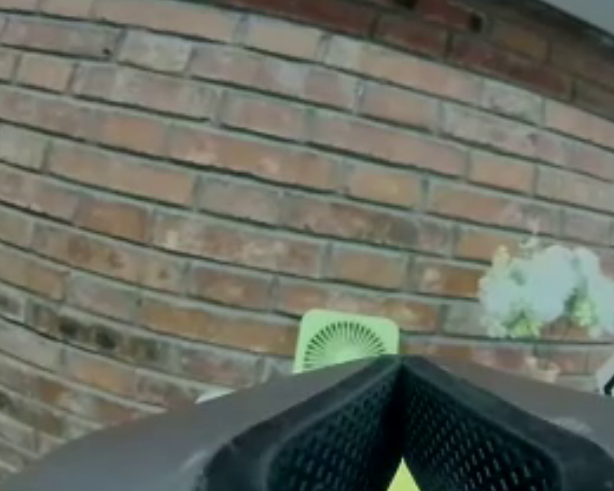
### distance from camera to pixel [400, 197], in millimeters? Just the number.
483

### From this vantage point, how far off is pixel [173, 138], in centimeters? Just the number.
48.0

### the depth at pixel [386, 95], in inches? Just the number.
18.3

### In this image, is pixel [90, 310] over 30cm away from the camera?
yep

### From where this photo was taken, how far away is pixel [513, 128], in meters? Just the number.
0.465

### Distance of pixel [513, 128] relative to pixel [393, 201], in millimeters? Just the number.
227

